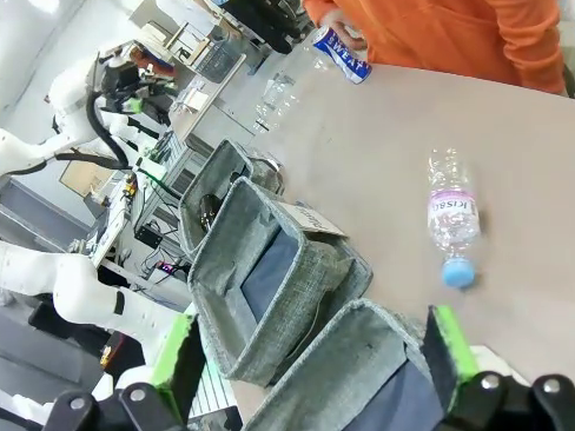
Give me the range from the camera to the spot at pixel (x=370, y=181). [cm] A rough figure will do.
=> 63 centimeters.
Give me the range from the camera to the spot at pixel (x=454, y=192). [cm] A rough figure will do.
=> 43 centimeters.
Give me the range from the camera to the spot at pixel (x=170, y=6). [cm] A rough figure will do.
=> 444 centimeters.
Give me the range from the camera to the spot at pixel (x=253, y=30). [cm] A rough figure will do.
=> 436 centimeters.
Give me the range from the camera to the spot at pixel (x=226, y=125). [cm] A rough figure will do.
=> 324 centimeters.
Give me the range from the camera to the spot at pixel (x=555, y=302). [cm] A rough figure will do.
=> 32 centimeters.
